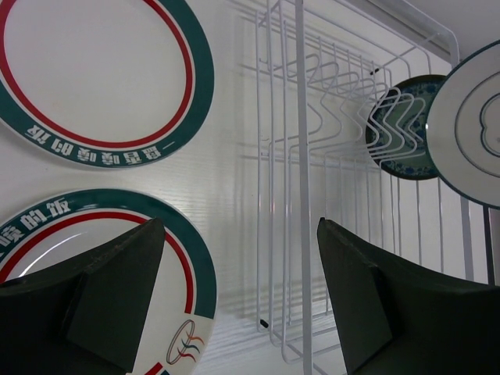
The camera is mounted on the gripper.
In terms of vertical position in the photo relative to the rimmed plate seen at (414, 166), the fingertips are further down.
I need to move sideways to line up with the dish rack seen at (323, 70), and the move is 11.2 centimeters to the right.
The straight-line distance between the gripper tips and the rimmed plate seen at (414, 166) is 37.8 centimeters.
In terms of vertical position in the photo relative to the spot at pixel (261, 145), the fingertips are further down.
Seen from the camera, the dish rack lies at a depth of 44.2 centimeters.
